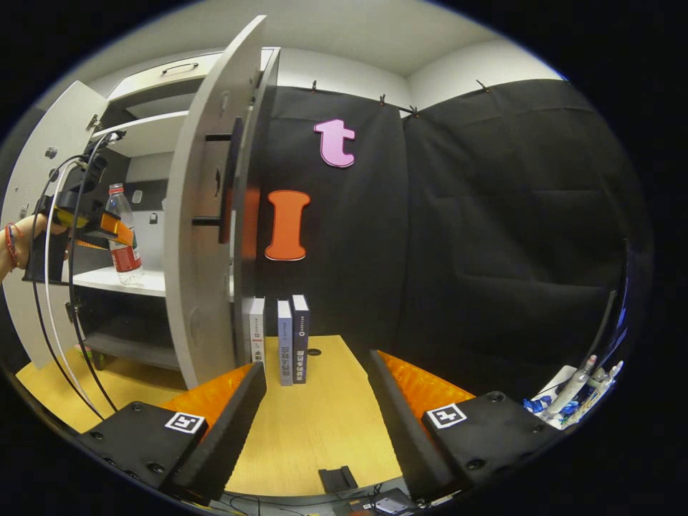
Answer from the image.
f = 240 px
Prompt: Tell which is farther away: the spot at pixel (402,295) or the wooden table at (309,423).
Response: the spot at pixel (402,295)

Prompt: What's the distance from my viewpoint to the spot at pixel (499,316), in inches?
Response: about 26.7 in

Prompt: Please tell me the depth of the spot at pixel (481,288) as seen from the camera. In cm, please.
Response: about 75.4 cm

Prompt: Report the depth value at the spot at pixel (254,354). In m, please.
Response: about 0.546 m

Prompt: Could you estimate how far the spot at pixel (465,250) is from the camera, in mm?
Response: about 822 mm

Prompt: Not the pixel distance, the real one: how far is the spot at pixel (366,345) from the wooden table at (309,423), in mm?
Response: about 639 mm

